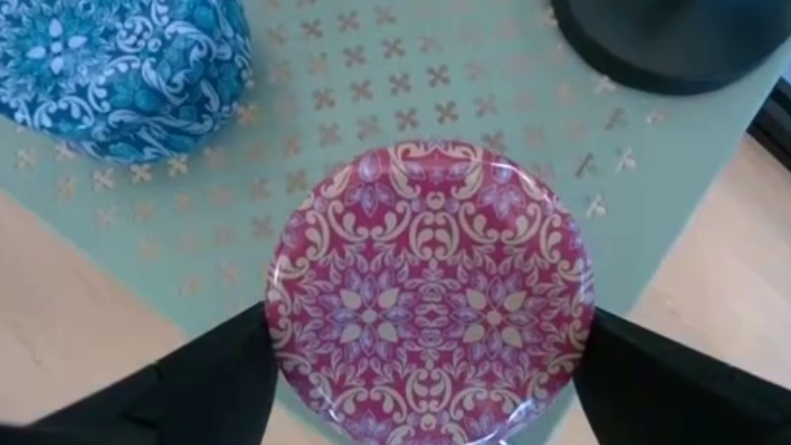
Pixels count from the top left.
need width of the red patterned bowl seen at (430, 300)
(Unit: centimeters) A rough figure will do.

6 cm

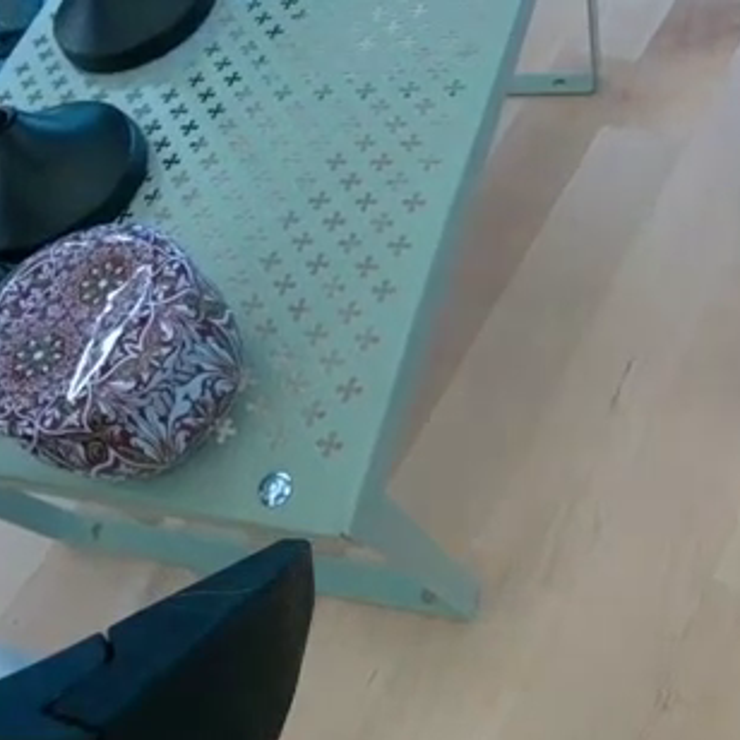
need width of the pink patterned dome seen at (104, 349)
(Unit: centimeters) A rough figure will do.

6 cm

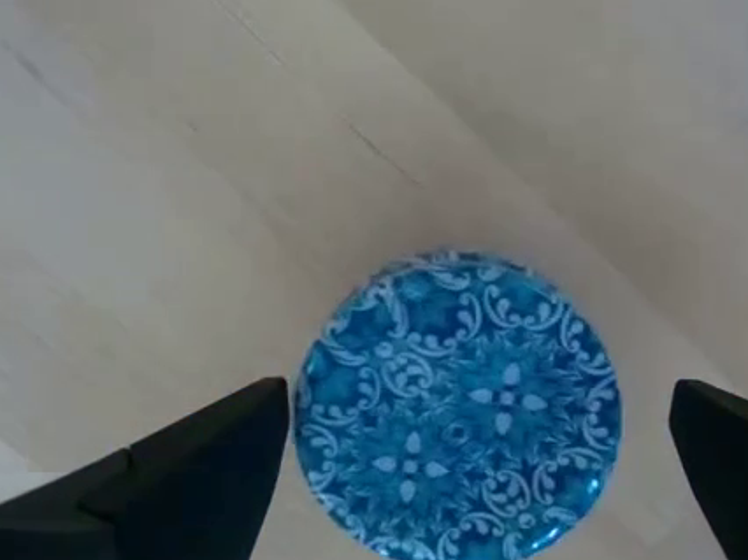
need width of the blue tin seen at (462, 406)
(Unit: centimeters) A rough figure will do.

6 cm

